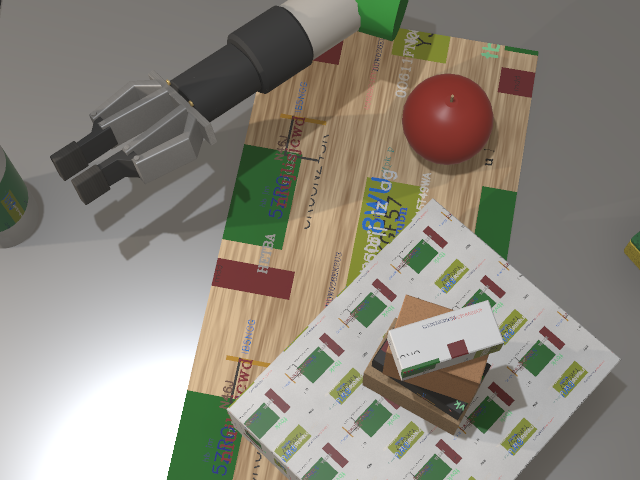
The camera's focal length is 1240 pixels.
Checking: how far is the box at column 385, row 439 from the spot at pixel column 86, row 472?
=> 25.4 centimeters
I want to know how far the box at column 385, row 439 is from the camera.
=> 93.5 centimeters
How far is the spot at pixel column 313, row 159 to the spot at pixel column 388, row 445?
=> 28.3 centimeters
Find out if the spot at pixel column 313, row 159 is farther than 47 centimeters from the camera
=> yes
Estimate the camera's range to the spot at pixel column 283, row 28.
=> 96.7 centimeters
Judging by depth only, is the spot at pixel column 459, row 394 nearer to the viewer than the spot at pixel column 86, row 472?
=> yes
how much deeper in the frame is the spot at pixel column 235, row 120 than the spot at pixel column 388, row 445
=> 17.5 centimeters
